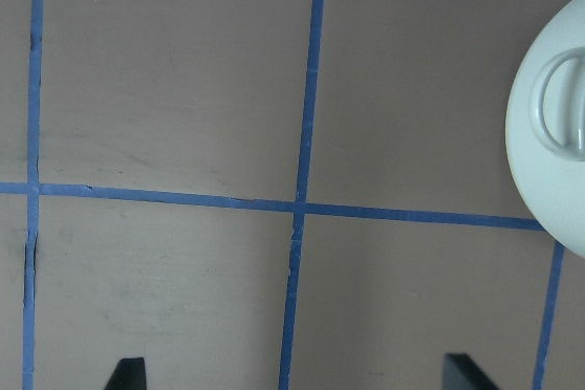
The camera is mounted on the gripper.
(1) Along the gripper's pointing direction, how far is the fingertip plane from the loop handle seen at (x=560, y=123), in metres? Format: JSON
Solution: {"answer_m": 0.169}
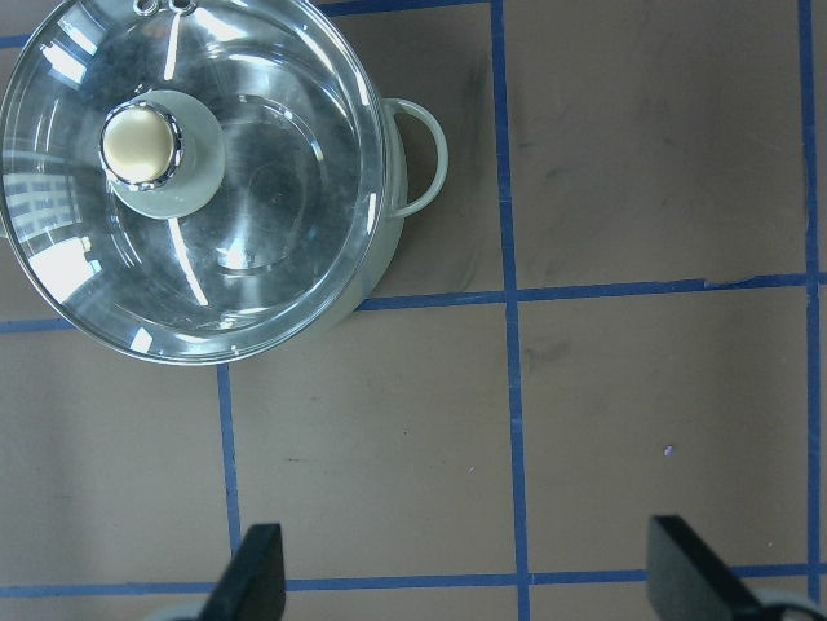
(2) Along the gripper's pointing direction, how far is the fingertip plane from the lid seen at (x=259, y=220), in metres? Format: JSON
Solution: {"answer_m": 0.283}
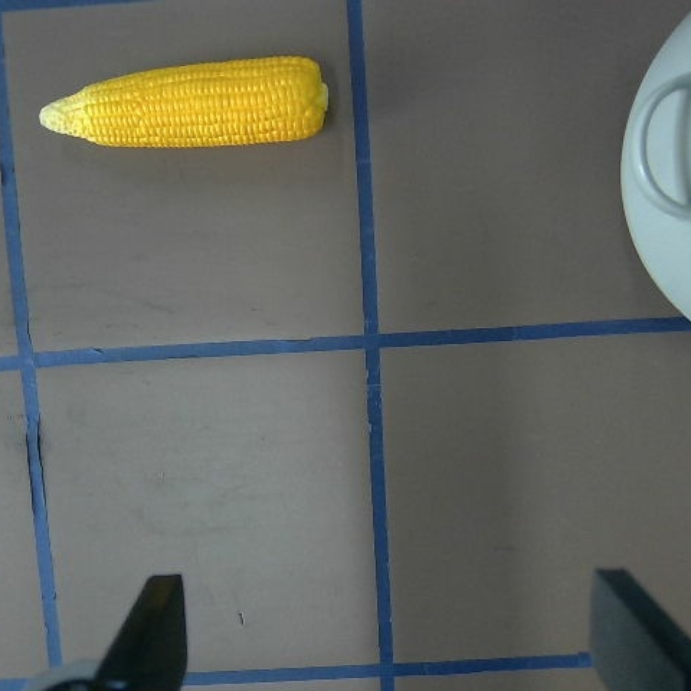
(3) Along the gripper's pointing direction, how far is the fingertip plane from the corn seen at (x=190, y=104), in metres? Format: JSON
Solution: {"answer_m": 0.264}
